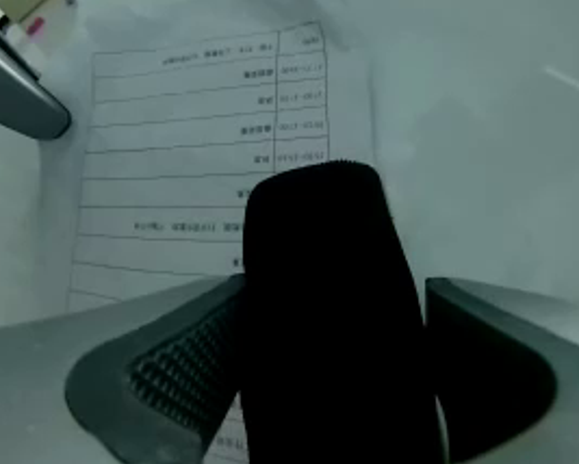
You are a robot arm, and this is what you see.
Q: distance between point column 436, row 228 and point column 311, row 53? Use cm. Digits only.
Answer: 12.4
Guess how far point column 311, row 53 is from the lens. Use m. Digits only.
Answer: 0.171
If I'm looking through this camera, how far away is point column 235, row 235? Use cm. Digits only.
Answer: 15.3
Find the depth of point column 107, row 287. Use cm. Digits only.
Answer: 17.3
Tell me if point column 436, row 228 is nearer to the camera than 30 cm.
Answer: Yes.
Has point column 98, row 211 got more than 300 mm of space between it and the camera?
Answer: No.
